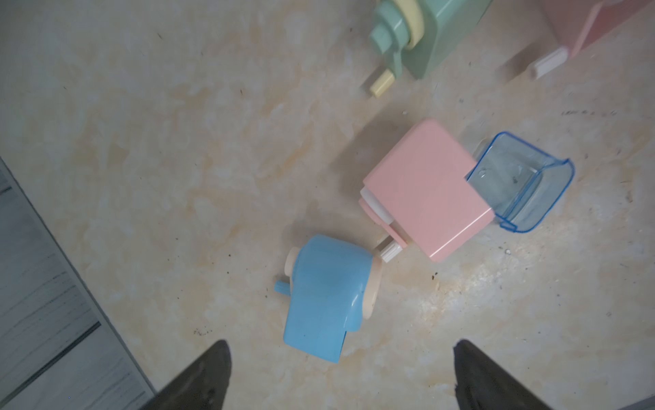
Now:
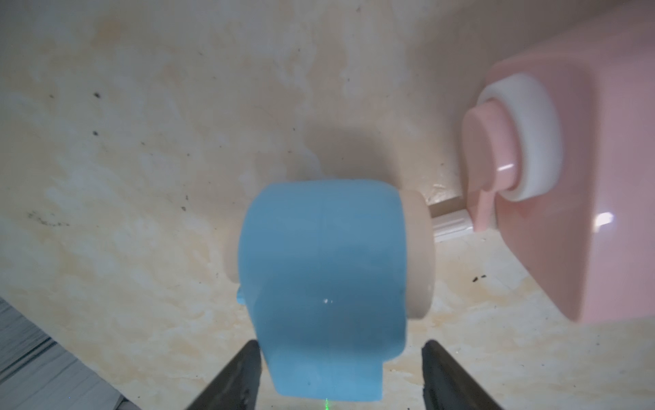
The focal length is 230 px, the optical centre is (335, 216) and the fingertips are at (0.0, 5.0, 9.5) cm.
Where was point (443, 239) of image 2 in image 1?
[391, 258]
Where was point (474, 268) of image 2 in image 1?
[427, 271]
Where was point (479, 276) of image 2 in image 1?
[434, 274]
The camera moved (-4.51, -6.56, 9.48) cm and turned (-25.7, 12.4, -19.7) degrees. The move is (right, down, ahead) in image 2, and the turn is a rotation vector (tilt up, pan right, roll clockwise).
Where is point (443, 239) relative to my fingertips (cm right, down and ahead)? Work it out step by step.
Match in image 1: (391, 258)
Lens distortion: small
Without the rotation = (391, 258) rotated by (25.7, -12.4, 19.7) degrees = (341, 163)
Shift in x = 341 - 443 = -102 px
Pixels from centre = 341 - 335 = 6 px
Depth = (focal length * move right - pixels from centre * move ahead) / shift = (230 * (-4.51) - 6 * 9.48) / (-102) = (-1037.3 - 56.88) / (-102) = -1094.18 / (-102) = 10.7 cm
Right of the camera = (x - centre x) * depth / focal length = (443 - 335) * 10.7 / 230 = 5.0 cm
Down from the camera = (y - centre y) * depth / focal length = (239 - 216) * 10.7 / 230 = 1.1 cm
From the fingertips = (right, down, depth) - fingertips = (5.0, 1.1, 10.7) - (0.0, 5.0, 9.5) = (5.0, -3.9, 1.2) cm
Would the fingertips close on that exact spot? no
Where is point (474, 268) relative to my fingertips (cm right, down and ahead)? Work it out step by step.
Match in image 1: (427, 271)
Lens distortion: small
Without the rotation = (427, 271) rotated by (25.7, -12.4, 19.7) degrees = (367, 185)
Shift in x = 367 - 474 = -107 px
Pixels from centre = 367 - 335 = 32 px
Depth = (focal length * move right - pixels from centre * move ahead) / shift = (230 * (-4.51) - 32 * 9.48) / (-107) = (-1037.3 - 303.36) / (-107) = -1340.66 / (-107) = 12.5 cm
Right of the camera: about 7.5 cm
Down from the camera: about 2.6 cm
From the fingertips = (right, down, depth) - fingertips = (7.5, 2.6, 12.5) - (0.0, 5.0, 9.5) = (7.5, -2.4, 3.0) cm
Would the fingertips close on that exact spot? no
